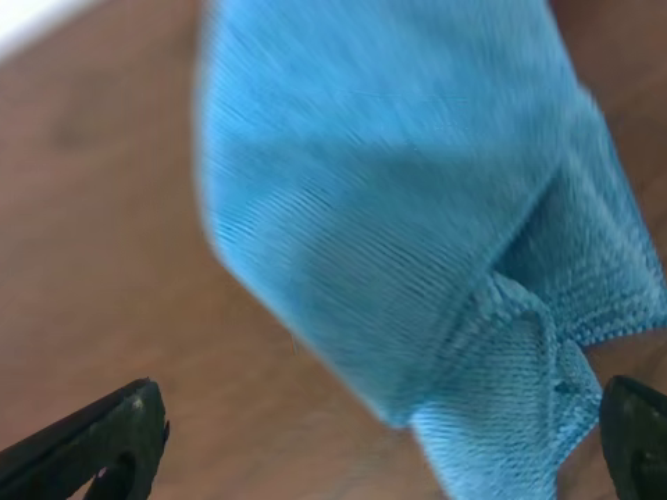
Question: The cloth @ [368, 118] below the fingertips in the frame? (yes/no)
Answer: No.

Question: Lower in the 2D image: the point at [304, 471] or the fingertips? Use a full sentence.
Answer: In the 2D image, the point at [304, 471] appears lower than the fingertips.

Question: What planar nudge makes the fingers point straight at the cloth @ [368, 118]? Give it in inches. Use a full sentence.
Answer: The alignment correction needed for the cloth @ [368, 118] in the tool frame is 0.1 inches to the left and 1.8 inches up.

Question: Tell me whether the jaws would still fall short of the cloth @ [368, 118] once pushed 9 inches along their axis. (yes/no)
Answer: No.

